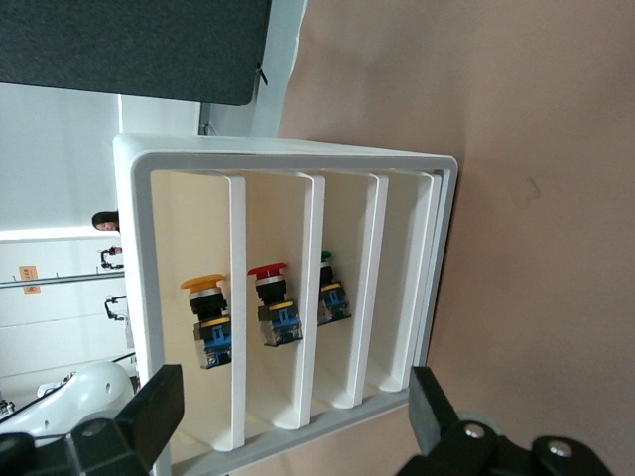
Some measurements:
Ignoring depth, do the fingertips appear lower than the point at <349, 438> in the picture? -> No.
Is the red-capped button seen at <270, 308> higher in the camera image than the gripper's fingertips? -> Yes.
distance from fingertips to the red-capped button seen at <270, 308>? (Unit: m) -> 0.201 metres.
